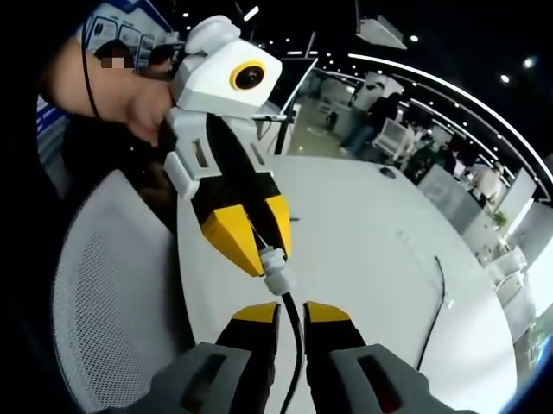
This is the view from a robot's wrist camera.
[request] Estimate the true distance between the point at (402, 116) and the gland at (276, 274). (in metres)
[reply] About 3.8 m.
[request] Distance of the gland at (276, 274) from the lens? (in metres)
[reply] About 0.1 m.
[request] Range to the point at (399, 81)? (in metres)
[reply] About 2.9 m.
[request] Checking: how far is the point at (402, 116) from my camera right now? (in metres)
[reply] About 2.5 m.
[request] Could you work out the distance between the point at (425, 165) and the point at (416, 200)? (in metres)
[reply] About 1.8 m.
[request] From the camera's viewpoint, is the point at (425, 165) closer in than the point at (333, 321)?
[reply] No.
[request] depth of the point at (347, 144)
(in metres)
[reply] About 3.3 m.
